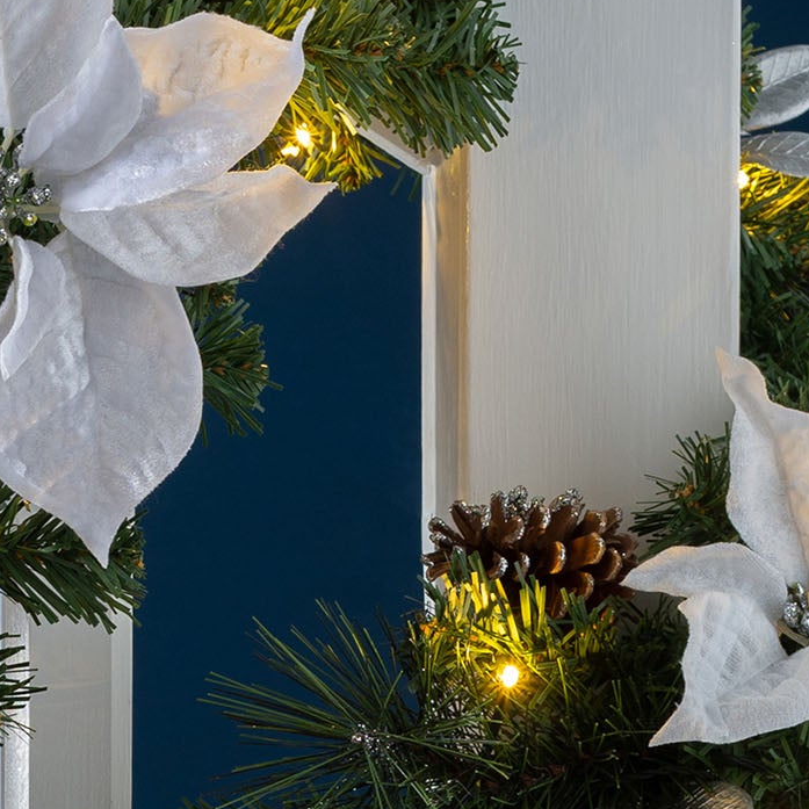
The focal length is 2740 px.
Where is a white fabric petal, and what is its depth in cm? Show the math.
Position in the image: (87, 392)
Endpoints: (92, 251), (96, 557)
Apparent span = √((96 - 92)² + (557 - 251)²) = 306 px
Actual span ≈ 9.0 cm
Distance = focal length · actual span / apparent span = 2740 · 9.0 / 306 = 80.6 cm
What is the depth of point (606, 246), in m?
0.95
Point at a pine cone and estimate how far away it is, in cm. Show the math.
Position in the image: (535, 546)
Endpoints: (431, 532), (635, 557)
Apparent span = √((635 - 431)² + (557 - 532)²) = 206 px
Actual span ≈ 6.7 cm
Distance = focal length · actual span / apparent span = 2740 · 6.7 / 206 = 89.1 cm
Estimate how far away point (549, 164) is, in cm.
95.6
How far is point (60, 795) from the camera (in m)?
1.00
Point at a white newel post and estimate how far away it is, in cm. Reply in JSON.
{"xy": [605, 79], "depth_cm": 95.8}
